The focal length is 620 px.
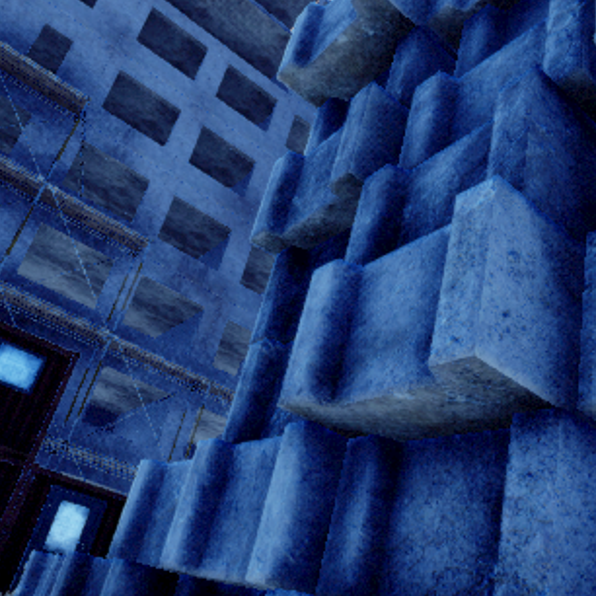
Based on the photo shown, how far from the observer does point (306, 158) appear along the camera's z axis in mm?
2365

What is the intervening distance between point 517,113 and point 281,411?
103 cm

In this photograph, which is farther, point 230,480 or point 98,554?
point 98,554

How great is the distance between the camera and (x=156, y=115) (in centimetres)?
2960

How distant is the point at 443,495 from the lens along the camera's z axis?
1.26 meters

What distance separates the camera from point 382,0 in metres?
2.20

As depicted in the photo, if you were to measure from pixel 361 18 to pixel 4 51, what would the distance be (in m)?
24.3

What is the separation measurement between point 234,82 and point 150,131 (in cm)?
500

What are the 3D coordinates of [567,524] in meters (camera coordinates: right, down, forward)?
(0.45, 0.38, 0.99)

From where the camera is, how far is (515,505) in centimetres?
104

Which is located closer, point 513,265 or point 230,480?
point 513,265

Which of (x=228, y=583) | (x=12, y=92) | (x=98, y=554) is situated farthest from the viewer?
(x=12, y=92)

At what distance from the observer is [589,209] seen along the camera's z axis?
4.43 ft

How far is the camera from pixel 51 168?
22160mm

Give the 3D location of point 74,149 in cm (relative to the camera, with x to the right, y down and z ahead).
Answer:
(-856, -566, 2478)

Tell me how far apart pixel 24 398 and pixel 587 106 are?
554 inches

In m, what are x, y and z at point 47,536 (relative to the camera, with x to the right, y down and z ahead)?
(-5.30, 5.10, 13.07)

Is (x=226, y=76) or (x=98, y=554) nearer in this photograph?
(x=98, y=554)

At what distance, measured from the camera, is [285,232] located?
2.19m

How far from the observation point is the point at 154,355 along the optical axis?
2230 cm

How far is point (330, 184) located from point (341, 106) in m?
0.82

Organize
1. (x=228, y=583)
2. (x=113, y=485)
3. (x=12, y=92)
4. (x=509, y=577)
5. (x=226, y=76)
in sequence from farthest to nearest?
(x=226, y=76) > (x=12, y=92) > (x=113, y=485) > (x=228, y=583) > (x=509, y=577)

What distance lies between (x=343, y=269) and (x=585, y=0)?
0.83 m
